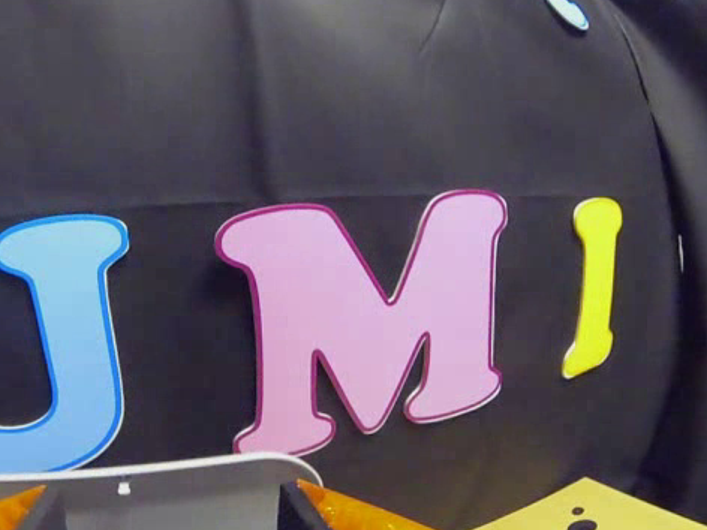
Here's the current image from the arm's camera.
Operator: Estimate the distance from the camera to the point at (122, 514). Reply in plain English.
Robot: Somewhere near 18.6 centimeters.
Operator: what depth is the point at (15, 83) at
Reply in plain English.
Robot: Approximately 34.4 centimeters.
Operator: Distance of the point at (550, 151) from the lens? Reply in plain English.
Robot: The point at (550, 151) sits about 64.6 centimeters away.
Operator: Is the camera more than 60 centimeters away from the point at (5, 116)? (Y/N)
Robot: N.
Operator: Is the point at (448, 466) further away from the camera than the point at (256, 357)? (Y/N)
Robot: Y.
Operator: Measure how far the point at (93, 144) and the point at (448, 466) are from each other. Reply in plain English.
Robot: About 64.1 centimeters, straight-line.
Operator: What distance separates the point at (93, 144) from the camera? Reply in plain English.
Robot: Estimated at 38.7 centimeters.
